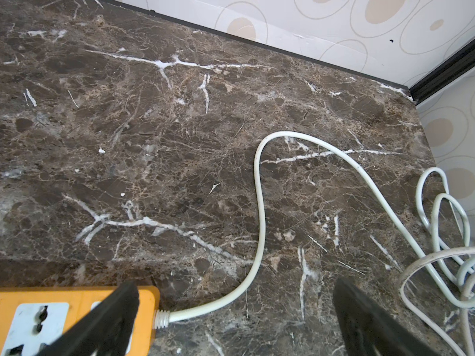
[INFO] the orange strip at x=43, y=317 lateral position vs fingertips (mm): 146 to the left
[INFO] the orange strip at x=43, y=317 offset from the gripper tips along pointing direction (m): 0.030
